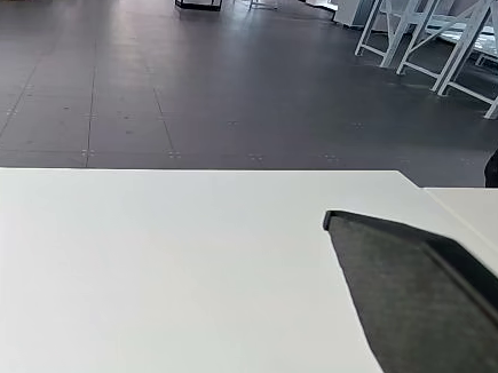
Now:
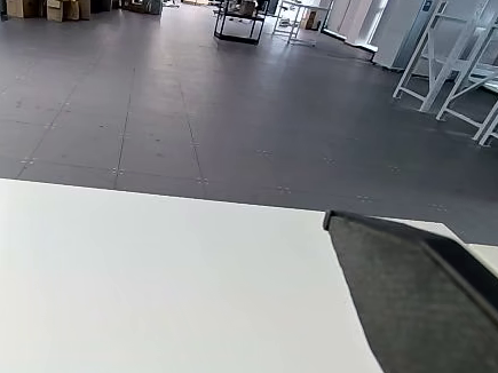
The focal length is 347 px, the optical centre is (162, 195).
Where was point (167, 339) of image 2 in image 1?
[137, 309]
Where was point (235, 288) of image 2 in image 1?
[202, 254]
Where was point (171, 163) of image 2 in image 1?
[141, 139]
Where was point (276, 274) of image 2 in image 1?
[242, 235]
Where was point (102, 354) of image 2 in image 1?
[72, 331]
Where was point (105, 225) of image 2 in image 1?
[69, 206]
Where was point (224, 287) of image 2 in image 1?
[192, 254]
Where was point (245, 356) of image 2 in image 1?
[214, 316]
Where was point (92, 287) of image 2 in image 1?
[58, 268]
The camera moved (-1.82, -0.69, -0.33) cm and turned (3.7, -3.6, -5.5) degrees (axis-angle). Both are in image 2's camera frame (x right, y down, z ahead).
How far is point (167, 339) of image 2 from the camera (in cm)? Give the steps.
Same point in image 1: (137, 309)
Lens distortion: small
Without the rotation = (137, 309) rotated by (-3.7, 3.6, 5.5) degrees = (146, 332)
Parallax in x = 146 − 167 = -21 px
Pixels from centre = 146 − 162 = -16 px
Depth = (focal length × move right − pixels from centre × move ahead) / parallax = (347 × (-1.82) − (-16) × (-0.33)) / (-21) = (-631.54 − 5.28) / (-21) = -636.82 / (-21) = 30.3 cm
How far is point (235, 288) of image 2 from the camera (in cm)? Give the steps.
Same point in image 1: (202, 254)
Lens distortion: small
Without the rotation = (202, 254) rotated by (-3.7, 3.6, 5.5) degrees = (218, 283)
Parallax in x = 218 − 235 = -17 px
Pixels from centre = 218 − 162 = 56 px
Depth = (focal length × move right − pixels from centre × move ahead) / parallax = (347 × (-1.82) − 56 × (-0.33)) / (-17) = (-631.54 − (-18.48)) / (-17) = -613.06 / (-17) = 36.1 cm
